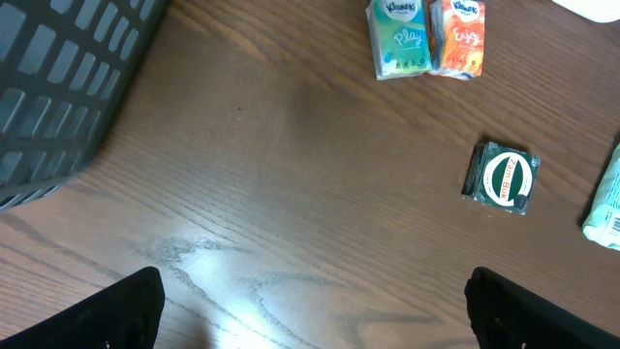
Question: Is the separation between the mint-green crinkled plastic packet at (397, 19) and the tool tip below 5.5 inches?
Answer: no

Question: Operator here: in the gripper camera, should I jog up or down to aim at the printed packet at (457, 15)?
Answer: up

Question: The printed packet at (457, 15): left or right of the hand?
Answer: right

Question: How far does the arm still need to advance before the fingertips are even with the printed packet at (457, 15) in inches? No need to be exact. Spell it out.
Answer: eleven inches

